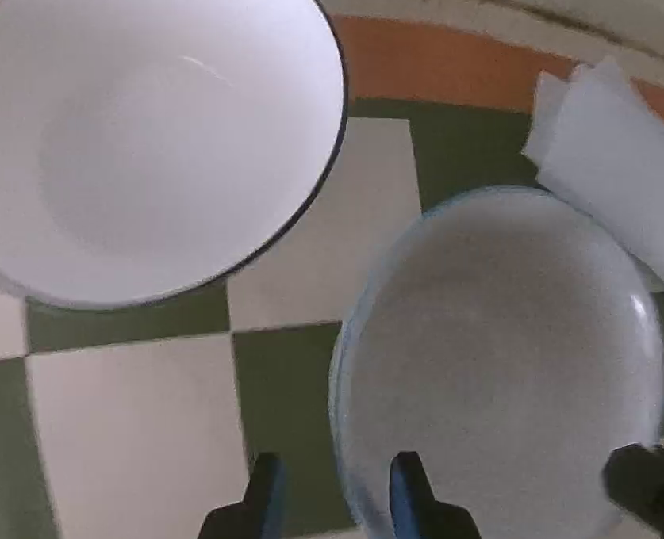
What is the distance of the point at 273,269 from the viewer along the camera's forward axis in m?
0.16

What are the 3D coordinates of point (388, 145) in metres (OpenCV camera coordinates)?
(0.021, -0.047, 0.181)

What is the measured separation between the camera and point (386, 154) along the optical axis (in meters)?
0.18

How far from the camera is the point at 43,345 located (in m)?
0.14

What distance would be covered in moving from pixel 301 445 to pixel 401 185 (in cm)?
10.0

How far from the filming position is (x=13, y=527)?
0.420ft

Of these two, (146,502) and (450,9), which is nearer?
(146,502)

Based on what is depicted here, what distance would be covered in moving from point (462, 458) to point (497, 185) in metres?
0.11

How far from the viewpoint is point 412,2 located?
195 millimetres

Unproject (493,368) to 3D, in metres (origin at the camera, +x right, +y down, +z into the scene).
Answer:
(0.059, 0.035, 0.170)

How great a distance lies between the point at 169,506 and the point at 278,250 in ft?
0.31

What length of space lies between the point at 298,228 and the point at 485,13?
144 mm

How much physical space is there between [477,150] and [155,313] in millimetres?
138

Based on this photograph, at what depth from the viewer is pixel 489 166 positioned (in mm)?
191

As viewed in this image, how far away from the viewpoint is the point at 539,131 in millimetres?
197

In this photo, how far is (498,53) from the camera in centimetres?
20.2

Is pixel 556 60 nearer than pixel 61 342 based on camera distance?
No

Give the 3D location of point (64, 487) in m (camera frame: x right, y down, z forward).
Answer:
(-0.092, 0.071, 0.136)

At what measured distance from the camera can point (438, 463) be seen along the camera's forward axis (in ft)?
0.53

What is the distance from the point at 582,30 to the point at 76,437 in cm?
30.4
